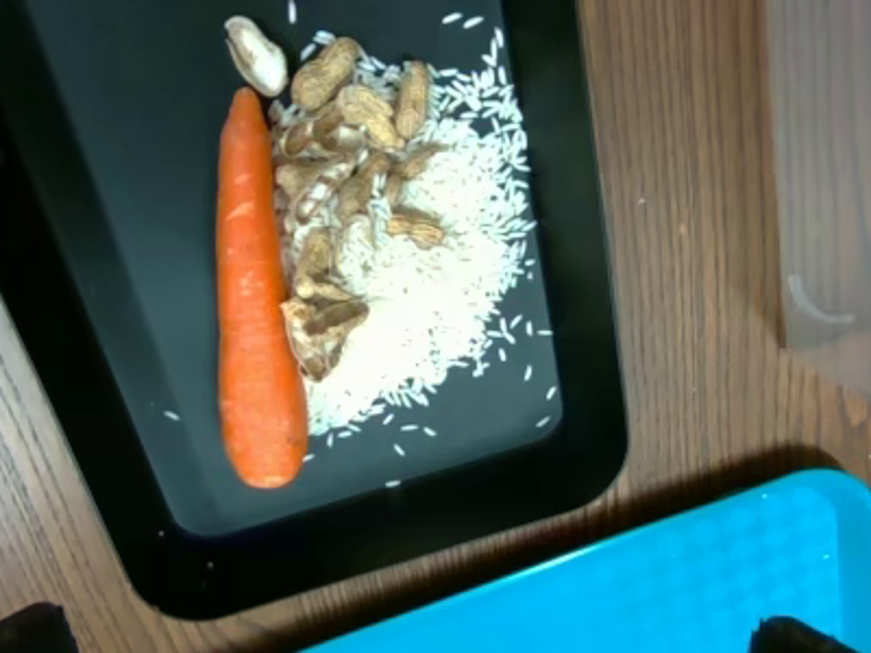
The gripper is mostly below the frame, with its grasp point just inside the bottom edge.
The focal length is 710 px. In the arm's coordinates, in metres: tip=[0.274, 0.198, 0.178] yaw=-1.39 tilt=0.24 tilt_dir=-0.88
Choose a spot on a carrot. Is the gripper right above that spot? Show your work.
Carrot: pixel (260, 373)
Going straight down, the gripper lands at: (315, 343)
Error right in the picture ~ -0.019 m
Error up in the picture ~ -0.010 m
Picture right, in the arm's axes = (cos(yaw), sin(yaw)) = (cos(-1.39), sin(-1.39)) = (0.180, -0.984)
Picture up, in the arm's axes = (-sin(yaw), cos(yaw)) = (0.984, 0.180)
Move = error right * picture right + error up * picture up = -0.019 * (0.180, -0.984) + (-0.010) * (0.984, 0.180) = (-0.013, 0.017) m
Goal = tip + move = (0.274, 0.198) + (-0.013, 0.017) = (0.261, 0.215) m
Distance to move = sqrt((-0.013)**2 + 0.017**2) = 0.021 m
Lined up (within 0.02 m)? 0.021 >= 0.02, so no
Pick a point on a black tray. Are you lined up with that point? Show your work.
Black tray: pixel (70, 90)
Going straight down, the gripper lands at: (315, 343)
Error right in the picture ~ -0.073 m
Error up in the picture ~ 0.079 m
Picture right, in the arm's axes = (cos(yaw), sin(yaw)) = (cos(-1.39), sin(-1.39)) = (0.180, -0.984)
Picture up, in the arm's axes = (-sin(yaw), cos(yaw)) = (0.984, 0.180)
Move = error right * picture right + error up * picture up = -0.073 * (0.180, -0.984) + 0.079 * (0.984, 0.180) = (0.065, 0.086) m
Goal = tip + move = (0.274, 0.198) + (0.065, 0.086) = (0.339, 0.284) m
Distance to move = sqrt(0.065**2 + 0.086**2) = 0.108 m
Lined up (within 0.02 m)? 0.108 >= 0.02, so no
